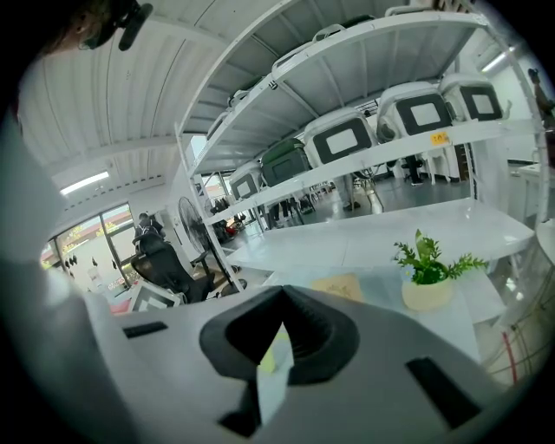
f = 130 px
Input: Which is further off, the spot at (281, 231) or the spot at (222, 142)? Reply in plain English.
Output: It would be the spot at (281, 231).
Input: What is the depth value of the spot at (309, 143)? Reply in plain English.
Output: Looks like 22.1 in.
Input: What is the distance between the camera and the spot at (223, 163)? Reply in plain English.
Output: Roughly 40.7 in from the viewpoint.
